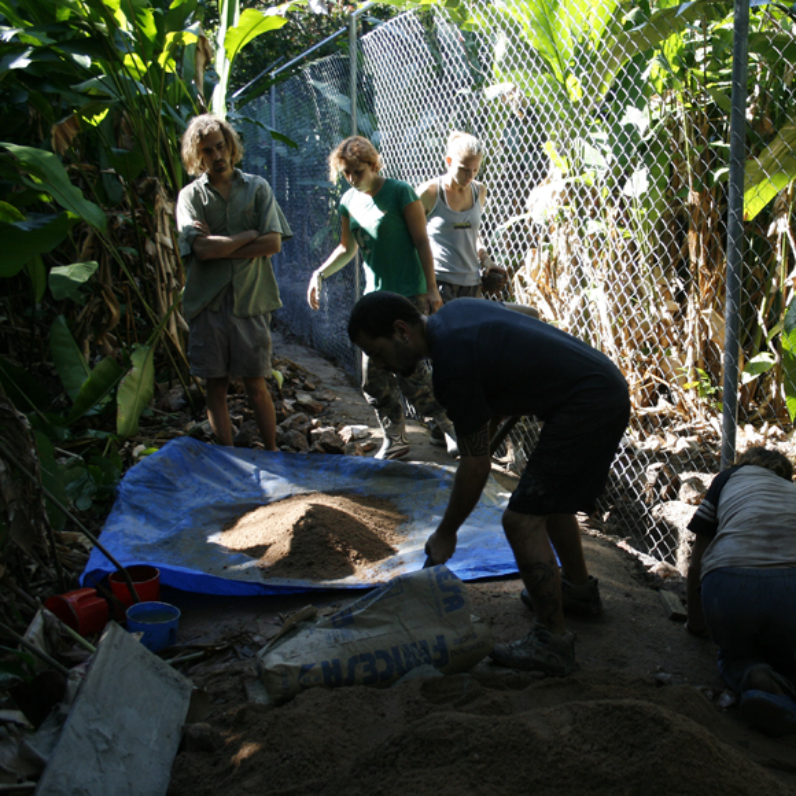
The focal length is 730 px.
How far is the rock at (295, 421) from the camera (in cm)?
572.7
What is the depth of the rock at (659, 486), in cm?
402.3
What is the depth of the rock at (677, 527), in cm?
376.4
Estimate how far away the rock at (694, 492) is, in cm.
375.2
